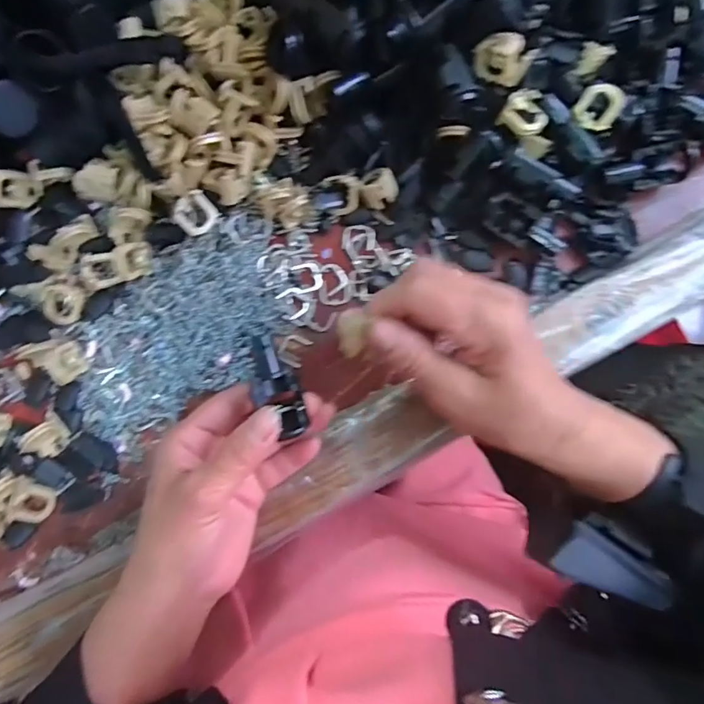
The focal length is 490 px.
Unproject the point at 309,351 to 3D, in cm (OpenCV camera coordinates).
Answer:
(-2.9, -0.1, 31.6)

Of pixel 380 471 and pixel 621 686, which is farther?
pixel 380 471

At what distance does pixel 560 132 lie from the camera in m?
0.31

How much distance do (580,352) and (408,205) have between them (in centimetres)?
13.9

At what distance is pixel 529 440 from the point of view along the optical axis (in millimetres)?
234

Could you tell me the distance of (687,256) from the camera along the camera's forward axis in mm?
332

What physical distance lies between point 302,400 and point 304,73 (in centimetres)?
18.5

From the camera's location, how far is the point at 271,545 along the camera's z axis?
0.29 m

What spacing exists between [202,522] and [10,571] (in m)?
0.17

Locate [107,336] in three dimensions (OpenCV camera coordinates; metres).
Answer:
(-0.155, -0.010, 0.296)

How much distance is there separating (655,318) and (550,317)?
0.06 m

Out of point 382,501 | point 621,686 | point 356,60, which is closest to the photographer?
point 621,686

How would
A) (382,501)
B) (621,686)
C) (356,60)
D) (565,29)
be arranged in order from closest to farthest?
(621,686), (356,60), (565,29), (382,501)

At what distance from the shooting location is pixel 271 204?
30.2cm

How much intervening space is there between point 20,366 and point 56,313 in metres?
0.04

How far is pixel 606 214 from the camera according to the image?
0.33 meters

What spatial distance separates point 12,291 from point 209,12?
0.21 m

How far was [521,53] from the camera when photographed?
0.937 feet

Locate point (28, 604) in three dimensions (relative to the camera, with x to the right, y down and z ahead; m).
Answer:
(-0.190, 0.147, 0.277)

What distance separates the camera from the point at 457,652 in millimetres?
206

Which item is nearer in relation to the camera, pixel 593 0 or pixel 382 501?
pixel 593 0

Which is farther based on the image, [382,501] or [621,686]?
[382,501]

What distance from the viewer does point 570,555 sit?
258 mm
